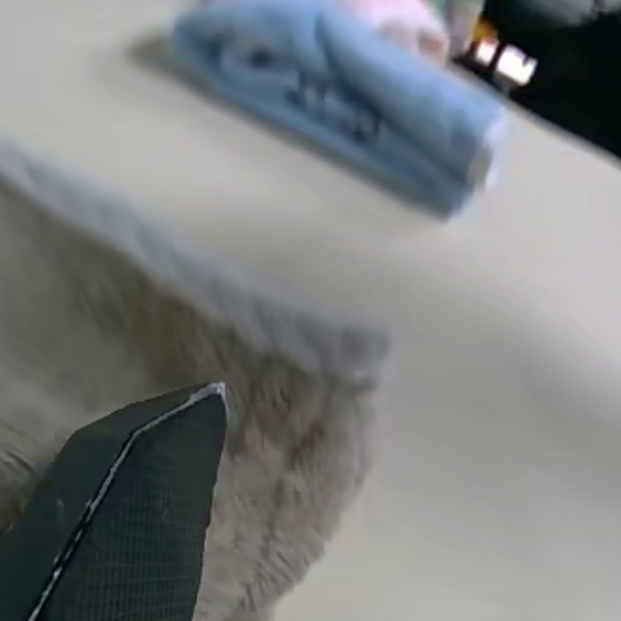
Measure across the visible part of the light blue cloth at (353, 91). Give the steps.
Real span ≈ 15.7 cm
Edge pixels: (196, 7), (490, 165)
Span in the image = √((490 − 196)² + (165 − 7)²) = 334 px
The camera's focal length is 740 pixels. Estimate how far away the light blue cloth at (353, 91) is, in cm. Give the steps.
Depth = focal length × real span / span in the image = 740 × 15.7 / 334 = 34.8 cm
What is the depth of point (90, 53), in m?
0.347
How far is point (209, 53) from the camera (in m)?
0.344
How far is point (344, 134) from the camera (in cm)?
35.6
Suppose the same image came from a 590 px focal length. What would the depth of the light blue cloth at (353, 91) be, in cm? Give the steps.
Depth = focal length × real span / span in the image = 590 × 15.7 / 334 = 27.7 cm
